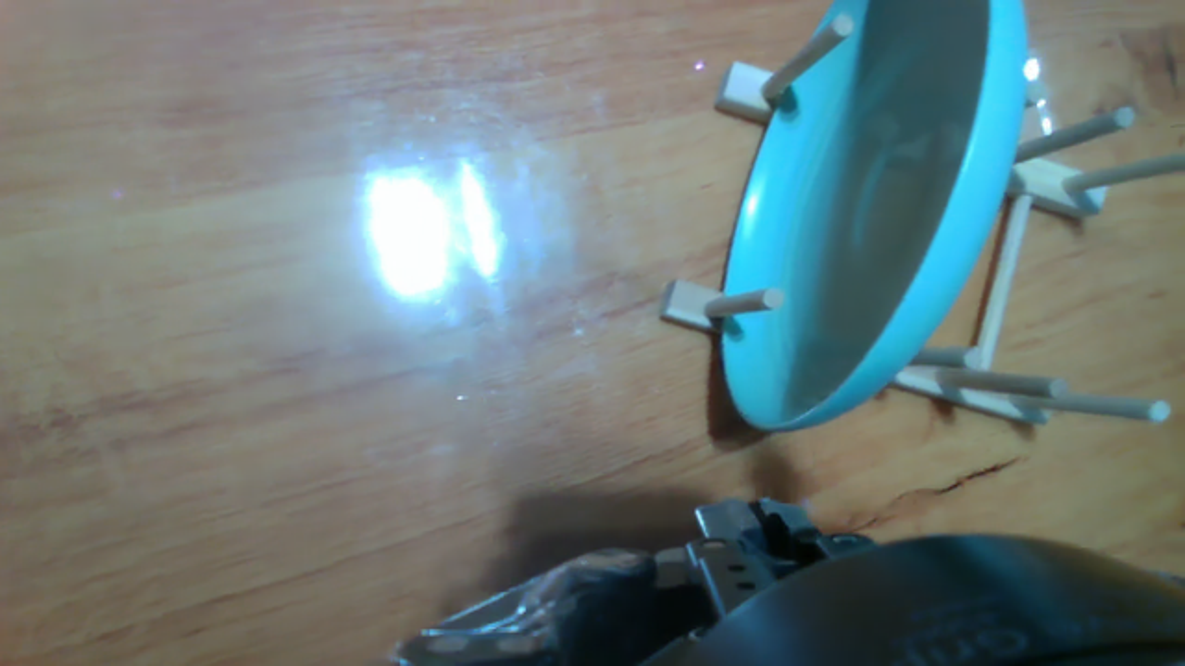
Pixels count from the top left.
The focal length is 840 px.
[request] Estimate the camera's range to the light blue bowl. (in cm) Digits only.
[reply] 35.6
